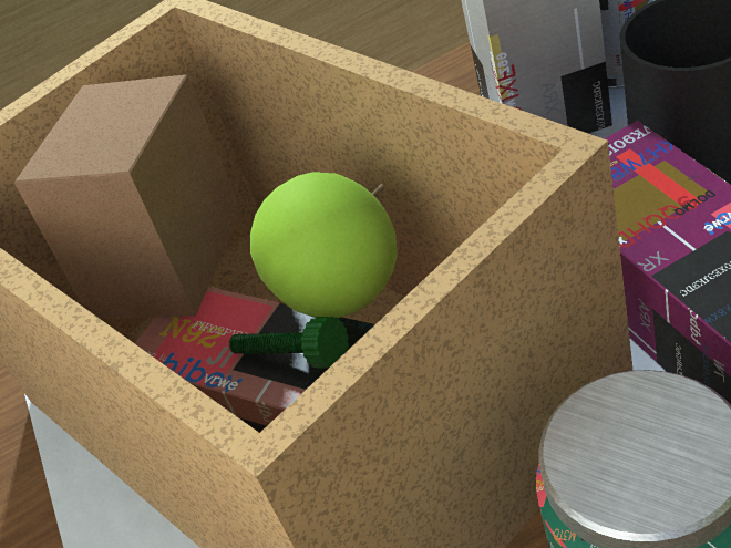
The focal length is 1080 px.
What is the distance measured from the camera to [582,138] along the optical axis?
1.471 feet

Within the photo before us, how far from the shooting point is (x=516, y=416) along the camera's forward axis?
18.73 inches

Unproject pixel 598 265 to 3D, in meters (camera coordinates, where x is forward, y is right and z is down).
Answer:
(0.477, 0.103, -0.004)

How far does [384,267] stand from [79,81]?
214mm

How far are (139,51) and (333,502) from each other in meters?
0.318

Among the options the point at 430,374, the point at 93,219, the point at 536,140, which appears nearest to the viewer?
the point at 430,374

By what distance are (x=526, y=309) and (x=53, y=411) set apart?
304 mm

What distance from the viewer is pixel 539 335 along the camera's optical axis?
0.464 meters

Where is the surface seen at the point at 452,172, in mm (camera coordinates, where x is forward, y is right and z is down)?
(519, 42, -49)

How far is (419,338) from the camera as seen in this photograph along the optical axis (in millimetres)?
401

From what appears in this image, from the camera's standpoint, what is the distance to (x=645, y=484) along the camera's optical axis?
1.305 ft

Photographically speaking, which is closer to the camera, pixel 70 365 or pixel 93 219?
pixel 70 365

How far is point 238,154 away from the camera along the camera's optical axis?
0.686m

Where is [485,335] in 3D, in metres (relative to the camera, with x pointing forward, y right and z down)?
(0.433, 0.048, 0.025)

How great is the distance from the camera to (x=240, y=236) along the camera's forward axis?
72.0 cm

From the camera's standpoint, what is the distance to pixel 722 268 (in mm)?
518

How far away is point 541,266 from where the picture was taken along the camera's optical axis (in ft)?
1.454

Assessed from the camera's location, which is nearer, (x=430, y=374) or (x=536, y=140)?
(x=430, y=374)

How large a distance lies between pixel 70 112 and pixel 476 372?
0.867ft

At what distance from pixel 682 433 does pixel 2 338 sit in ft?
1.159

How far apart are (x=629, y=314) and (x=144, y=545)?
0.282 m

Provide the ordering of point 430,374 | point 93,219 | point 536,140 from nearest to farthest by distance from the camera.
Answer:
point 430,374, point 536,140, point 93,219
